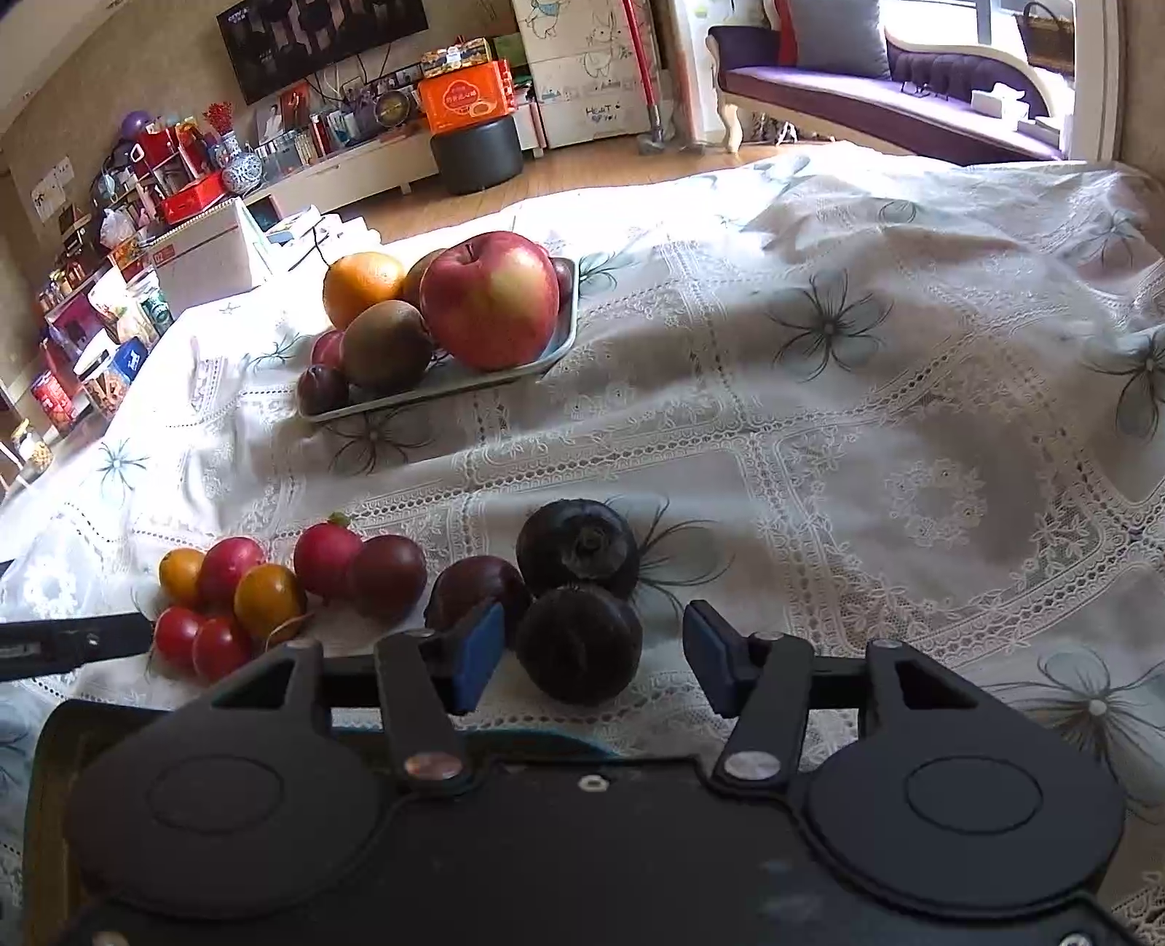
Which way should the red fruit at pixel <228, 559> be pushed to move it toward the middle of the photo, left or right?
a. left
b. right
b

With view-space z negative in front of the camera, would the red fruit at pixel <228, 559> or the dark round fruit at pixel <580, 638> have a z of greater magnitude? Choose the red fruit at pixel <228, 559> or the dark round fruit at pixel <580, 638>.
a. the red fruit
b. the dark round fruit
a

